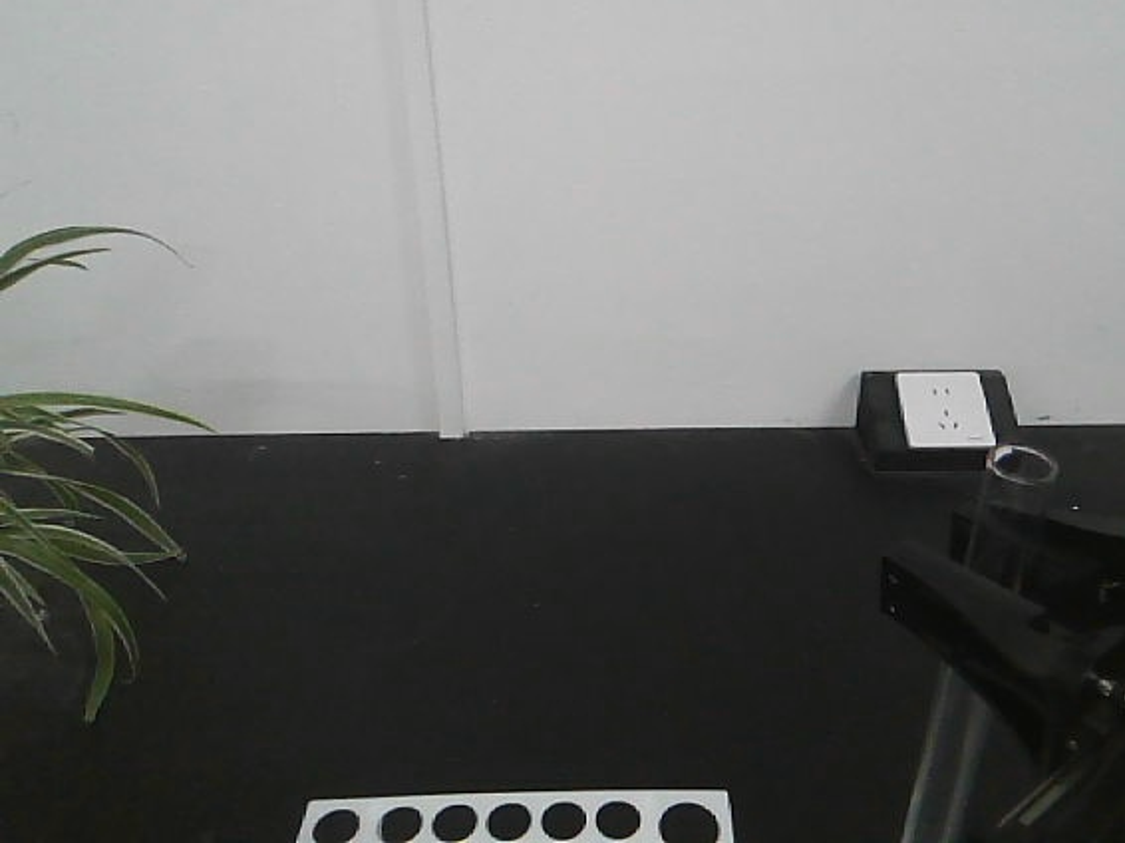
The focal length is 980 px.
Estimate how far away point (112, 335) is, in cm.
100.6
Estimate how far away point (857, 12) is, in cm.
88.4
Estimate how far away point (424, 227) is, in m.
0.944
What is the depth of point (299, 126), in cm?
92.3
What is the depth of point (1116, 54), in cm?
90.2
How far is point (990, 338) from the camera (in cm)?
102.4
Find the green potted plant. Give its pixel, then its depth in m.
(70, 533), 0.655 m
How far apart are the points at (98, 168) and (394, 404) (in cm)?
36.0
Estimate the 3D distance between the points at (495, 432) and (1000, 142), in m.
0.586
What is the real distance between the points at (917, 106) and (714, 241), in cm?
22.8
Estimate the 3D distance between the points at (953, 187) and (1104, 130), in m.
0.149
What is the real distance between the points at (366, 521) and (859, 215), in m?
0.552
